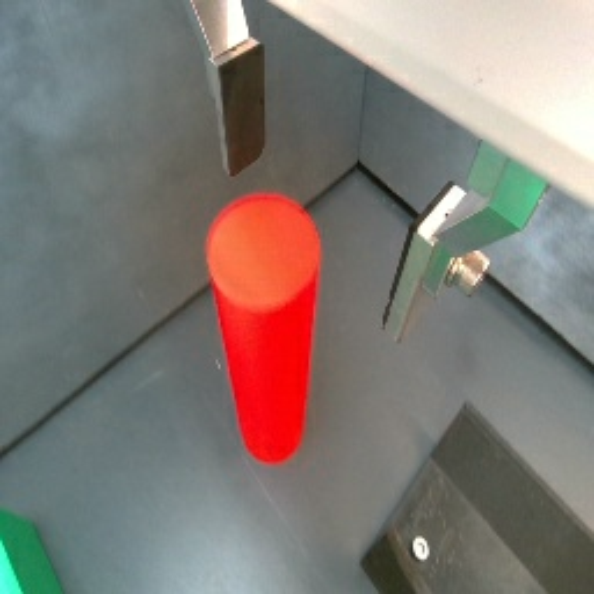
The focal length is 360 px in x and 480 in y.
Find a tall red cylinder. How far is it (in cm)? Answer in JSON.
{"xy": [263, 251], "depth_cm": 15.9}
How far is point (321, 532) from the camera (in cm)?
24.7
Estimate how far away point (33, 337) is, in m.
0.265
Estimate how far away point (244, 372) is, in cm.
18.4
